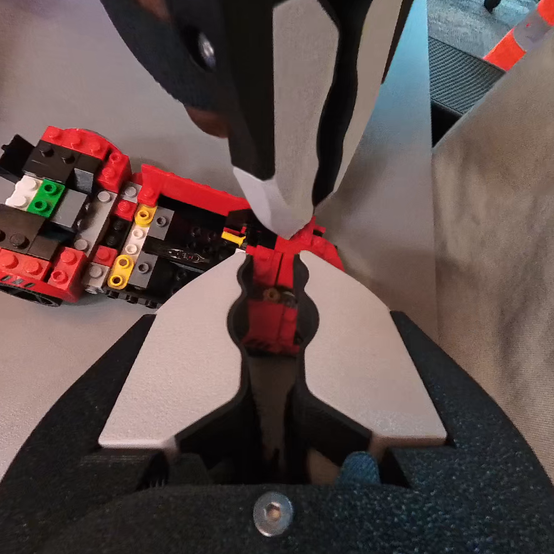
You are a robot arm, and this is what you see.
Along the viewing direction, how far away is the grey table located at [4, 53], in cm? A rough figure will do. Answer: Close to 18 cm.
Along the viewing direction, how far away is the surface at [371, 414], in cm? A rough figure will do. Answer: Close to 7 cm.
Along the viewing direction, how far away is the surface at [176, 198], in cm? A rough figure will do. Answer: Close to 15 cm.
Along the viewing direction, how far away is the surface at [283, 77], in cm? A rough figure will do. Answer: Close to 8 cm.
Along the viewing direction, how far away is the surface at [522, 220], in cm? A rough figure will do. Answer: Close to 19 cm.
